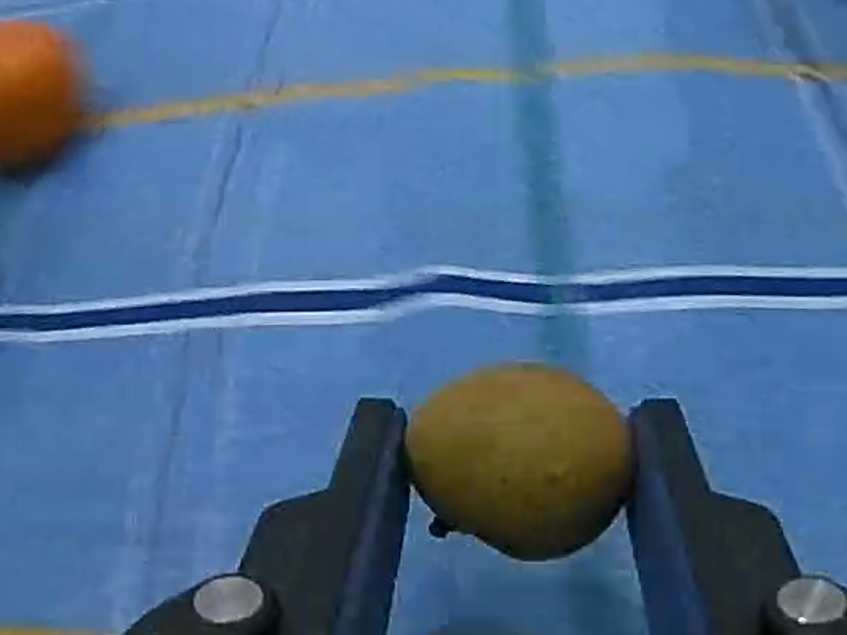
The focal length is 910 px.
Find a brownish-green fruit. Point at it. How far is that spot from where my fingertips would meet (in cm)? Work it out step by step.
Where the fingertips would meet: pixel (516, 442), depth ≈ 12.9 cm
Brownish-green fruit: pixel (518, 457), depth ≈ 10.4 cm
Forward = object depth - fingertip depth = 10.4 - 12.9 = -2.5 cm
Right of the fingertips ≈ 0.0 cm
Down from the fingertips ≈ -0.5 cm
Total distance = √(forward² + right² + down²) = √((-2.5)² + 0.0² + (-0.5)²) = 2.5 cm
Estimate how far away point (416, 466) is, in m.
0.11
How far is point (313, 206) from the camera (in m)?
0.22
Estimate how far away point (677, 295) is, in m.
0.19
